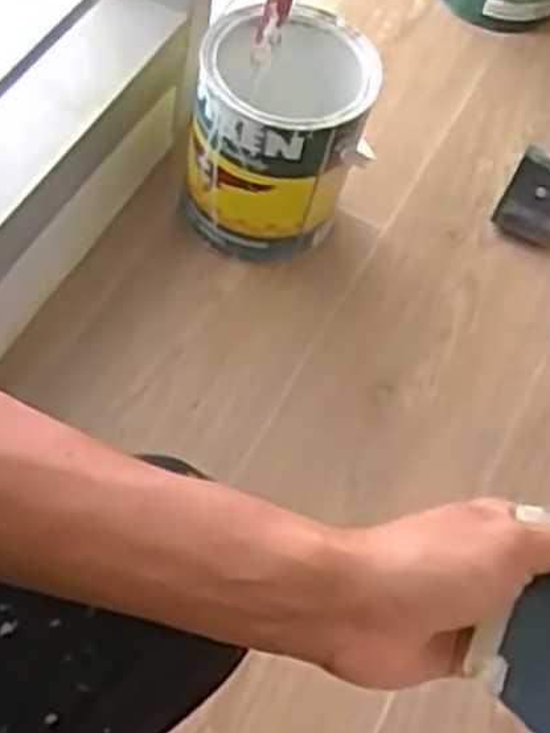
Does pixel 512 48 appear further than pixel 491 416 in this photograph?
Yes

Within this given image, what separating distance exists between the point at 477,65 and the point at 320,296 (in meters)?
0.447

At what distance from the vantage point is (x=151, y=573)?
43.1cm

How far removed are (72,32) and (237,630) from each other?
2.316 feet

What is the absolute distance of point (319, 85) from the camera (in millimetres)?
999

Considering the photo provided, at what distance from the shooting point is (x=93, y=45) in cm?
95.9

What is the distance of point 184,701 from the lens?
521 millimetres

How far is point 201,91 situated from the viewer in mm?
936

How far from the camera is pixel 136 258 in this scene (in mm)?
1085

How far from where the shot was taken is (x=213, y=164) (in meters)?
0.990

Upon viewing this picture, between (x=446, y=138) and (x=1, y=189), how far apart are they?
1.788ft

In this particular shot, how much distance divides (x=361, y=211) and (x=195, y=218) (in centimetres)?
19.0

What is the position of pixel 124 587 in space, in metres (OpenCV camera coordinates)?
(-0.063, 0.092, 0.438)

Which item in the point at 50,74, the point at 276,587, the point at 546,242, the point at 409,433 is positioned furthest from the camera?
the point at 546,242

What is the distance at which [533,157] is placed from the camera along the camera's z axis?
110.2 cm

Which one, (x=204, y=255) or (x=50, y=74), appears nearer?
(x=50, y=74)

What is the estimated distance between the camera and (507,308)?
108.4 cm

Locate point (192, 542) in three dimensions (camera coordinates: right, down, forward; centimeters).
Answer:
(-3.4, 7.1, 42.8)

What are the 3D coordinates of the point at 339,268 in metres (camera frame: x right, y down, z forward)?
(0.066, -0.102, 1.088)

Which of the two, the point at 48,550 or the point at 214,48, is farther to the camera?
the point at 214,48

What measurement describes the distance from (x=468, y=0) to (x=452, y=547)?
42.17 inches

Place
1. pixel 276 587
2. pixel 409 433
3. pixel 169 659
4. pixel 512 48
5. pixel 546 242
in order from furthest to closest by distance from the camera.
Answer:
1. pixel 512 48
2. pixel 546 242
3. pixel 409 433
4. pixel 169 659
5. pixel 276 587

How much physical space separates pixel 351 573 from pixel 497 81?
1034 mm
